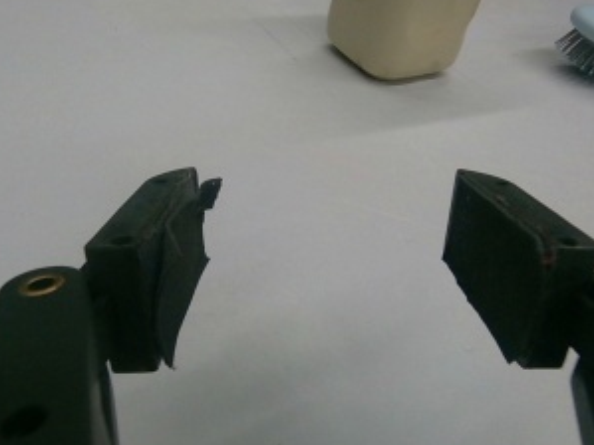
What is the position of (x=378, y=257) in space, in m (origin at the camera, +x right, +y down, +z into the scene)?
(0.035, 0.015, 0.186)

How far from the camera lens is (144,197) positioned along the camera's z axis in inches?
3.67

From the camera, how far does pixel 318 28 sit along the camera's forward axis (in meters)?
0.362

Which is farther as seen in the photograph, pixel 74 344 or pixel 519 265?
pixel 519 265

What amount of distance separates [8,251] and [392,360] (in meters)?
0.148

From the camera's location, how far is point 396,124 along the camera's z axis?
10.53 inches

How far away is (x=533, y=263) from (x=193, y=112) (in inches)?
8.27

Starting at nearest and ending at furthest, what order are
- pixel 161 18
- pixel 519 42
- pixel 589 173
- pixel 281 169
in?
pixel 281 169, pixel 589 173, pixel 161 18, pixel 519 42

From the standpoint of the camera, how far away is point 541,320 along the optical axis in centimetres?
7.9

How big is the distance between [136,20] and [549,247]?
1.110 feet

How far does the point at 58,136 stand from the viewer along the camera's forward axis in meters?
0.216

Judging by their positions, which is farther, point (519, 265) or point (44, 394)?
point (519, 265)

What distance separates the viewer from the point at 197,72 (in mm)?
281

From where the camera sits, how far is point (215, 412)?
5.15 inches

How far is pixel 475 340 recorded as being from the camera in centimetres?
16.1

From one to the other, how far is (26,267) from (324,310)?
111 millimetres

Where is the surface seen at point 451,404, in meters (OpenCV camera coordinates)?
(0.052, 0.061, 0.142)

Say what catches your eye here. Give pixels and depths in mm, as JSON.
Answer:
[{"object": "cup", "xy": [404, 28], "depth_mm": 271}]
